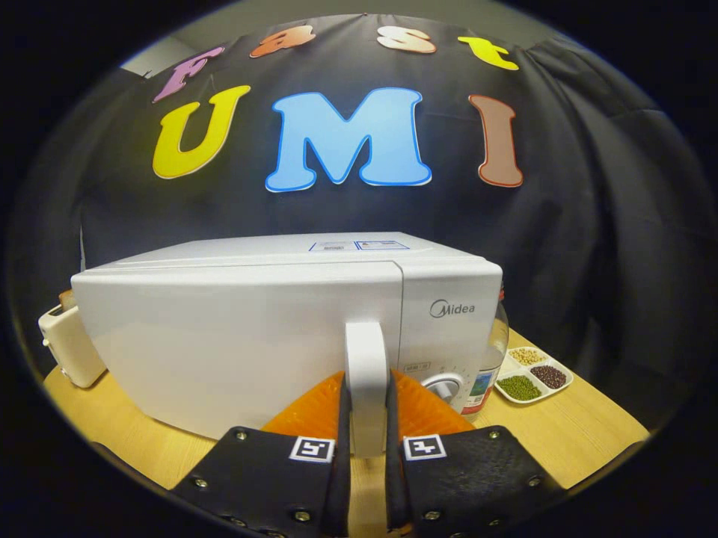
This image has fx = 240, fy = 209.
Check which of the label at (x=481, y=387) and the white microwave at (x=235, y=329) is farther from the camera.
=> The label
Seen from the camera, which is farther off, pixel (x=577, y=243) or pixel (x=297, y=319)?
=> Pixel (x=577, y=243)
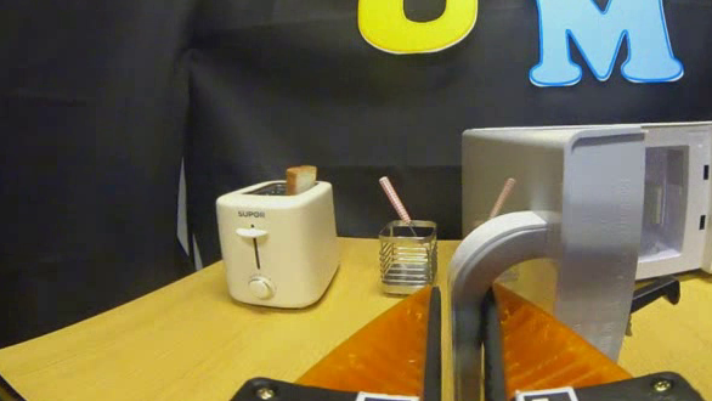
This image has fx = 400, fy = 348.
Check which of pixel (x=638, y=321) and the white toaster at (x=275, y=241) is farther from the camera.
=> The white toaster at (x=275, y=241)
Seen from the camera, which is farther off, pixel (x=131, y=125) or pixel (x=676, y=45)?
=> Pixel (x=131, y=125)
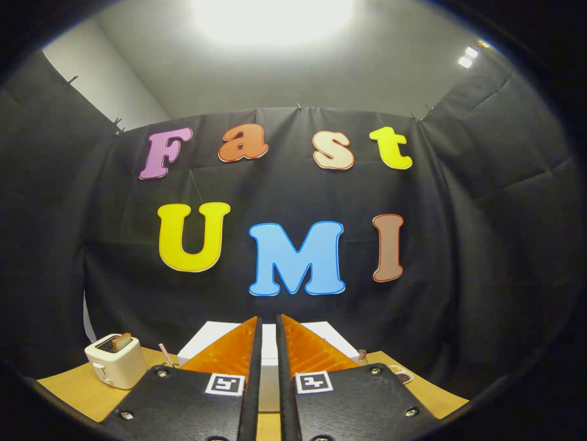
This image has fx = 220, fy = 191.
Check which of the cream toaster at (x=115, y=361) and pixel (x=331, y=116) is farther from the camera.
=> Pixel (x=331, y=116)
Seen from the camera, which is farther off, pixel (x=210, y=280) or pixel (x=430, y=172)?
=> Pixel (x=430, y=172)
